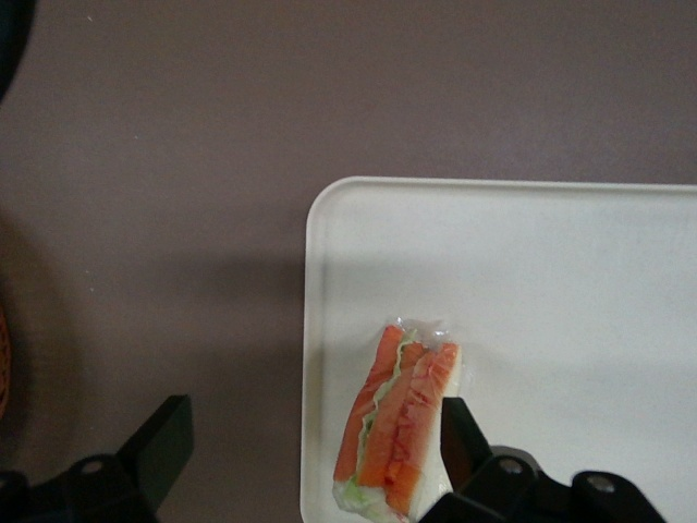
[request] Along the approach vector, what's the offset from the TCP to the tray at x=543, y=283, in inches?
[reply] Approximately 4.4 in.
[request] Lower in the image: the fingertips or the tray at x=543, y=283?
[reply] In the image, the fingertips appear lower than the tray at x=543, y=283.
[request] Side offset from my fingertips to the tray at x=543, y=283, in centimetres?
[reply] It's 13.6 cm to the right.
